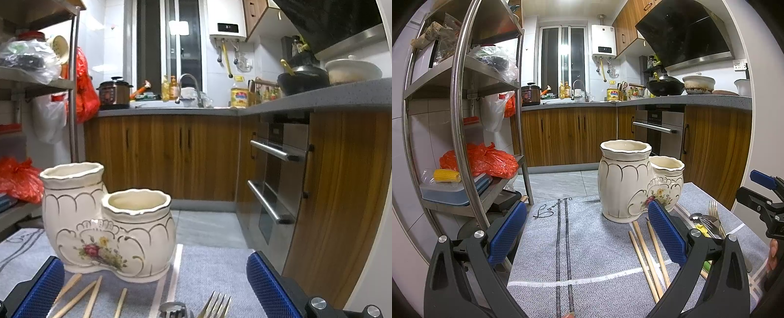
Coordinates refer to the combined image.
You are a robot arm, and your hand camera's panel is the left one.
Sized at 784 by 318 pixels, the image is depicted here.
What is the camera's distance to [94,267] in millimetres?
244

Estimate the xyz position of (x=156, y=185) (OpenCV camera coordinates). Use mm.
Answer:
(-300, 204, 1718)

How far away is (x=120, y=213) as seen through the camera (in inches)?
8.61

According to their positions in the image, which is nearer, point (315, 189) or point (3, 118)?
point (315, 189)

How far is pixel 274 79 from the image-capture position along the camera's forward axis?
6.151 ft

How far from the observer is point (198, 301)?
0.213 m

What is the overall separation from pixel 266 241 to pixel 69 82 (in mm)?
1060

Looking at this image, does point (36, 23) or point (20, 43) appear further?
point (36, 23)

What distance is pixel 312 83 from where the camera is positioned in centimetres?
96.4

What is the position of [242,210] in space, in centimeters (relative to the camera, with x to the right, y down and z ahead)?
(32.0, 33.7, 148.8)

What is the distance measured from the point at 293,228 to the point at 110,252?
600 mm

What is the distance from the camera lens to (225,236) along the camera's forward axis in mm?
1372

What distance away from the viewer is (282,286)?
76 mm

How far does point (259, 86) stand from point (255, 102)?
15.7 centimetres

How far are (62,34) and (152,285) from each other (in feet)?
5.312

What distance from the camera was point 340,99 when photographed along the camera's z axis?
1.261 feet

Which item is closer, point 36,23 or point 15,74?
point 15,74
